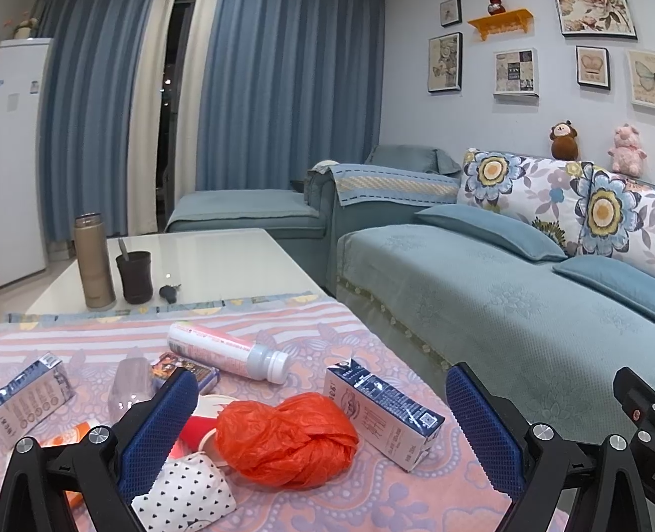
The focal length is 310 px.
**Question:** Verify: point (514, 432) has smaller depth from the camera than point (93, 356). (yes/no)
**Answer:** yes

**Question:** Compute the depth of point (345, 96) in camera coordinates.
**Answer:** I'd say 2.31 m.

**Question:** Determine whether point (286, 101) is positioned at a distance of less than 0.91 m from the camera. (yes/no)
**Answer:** no

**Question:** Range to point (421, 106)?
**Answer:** The depth is 1.98 m.

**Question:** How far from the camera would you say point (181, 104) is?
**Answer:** Close to 1.84 m.

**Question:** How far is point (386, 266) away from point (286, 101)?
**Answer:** roughly 1.78 m

